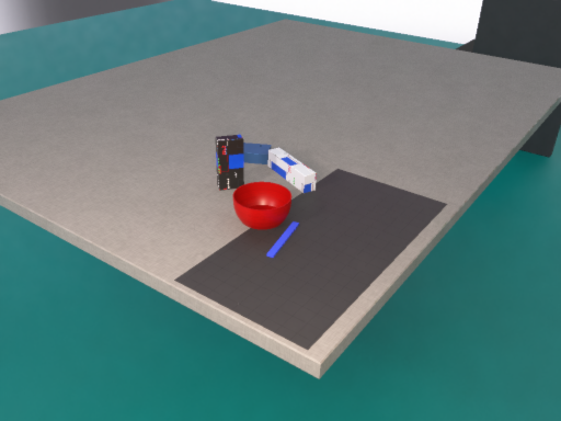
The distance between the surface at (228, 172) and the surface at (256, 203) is 9.0 cm.
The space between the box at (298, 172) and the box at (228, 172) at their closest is 8.2 cm.
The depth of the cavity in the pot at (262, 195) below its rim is 4.2 cm.
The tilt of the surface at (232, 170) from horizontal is 90°.
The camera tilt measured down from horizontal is 31°.
